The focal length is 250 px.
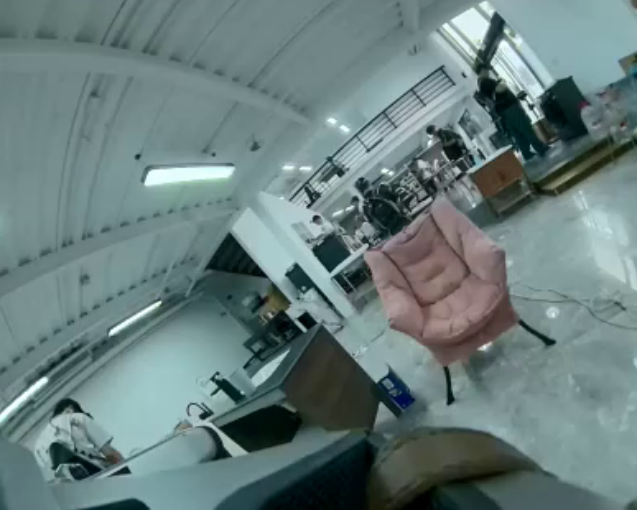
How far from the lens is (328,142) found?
661.3 centimetres

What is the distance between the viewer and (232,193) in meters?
4.263

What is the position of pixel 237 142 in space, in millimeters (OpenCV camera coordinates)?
(-1033, -1440, 3165)

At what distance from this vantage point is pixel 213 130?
2.667m

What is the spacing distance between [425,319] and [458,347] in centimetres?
21.6

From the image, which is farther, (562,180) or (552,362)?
(562,180)

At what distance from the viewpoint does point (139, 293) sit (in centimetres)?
414.5

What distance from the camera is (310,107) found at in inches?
137.15

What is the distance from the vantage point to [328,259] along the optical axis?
4.299 m

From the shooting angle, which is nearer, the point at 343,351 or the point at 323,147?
the point at 343,351

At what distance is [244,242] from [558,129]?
5.630 metres

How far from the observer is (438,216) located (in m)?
1.381

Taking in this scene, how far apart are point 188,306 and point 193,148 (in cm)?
437.4

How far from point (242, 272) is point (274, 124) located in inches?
154.61

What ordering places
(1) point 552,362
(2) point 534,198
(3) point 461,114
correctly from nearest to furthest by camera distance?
1. (1) point 552,362
2. (2) point 534,198
3. (3) point 461,114

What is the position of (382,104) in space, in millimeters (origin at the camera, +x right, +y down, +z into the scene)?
(1486, -3930, 6041)

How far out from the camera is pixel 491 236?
2.524 meters

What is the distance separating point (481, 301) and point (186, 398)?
579.4 centimetres

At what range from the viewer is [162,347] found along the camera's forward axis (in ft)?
16.237

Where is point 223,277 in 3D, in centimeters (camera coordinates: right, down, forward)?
(-239.0, 49.4, 619.7)

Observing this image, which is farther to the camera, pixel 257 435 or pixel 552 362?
pixel 257 435

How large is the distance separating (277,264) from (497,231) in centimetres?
364.9

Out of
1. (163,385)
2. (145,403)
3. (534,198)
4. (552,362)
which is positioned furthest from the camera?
(163,385)
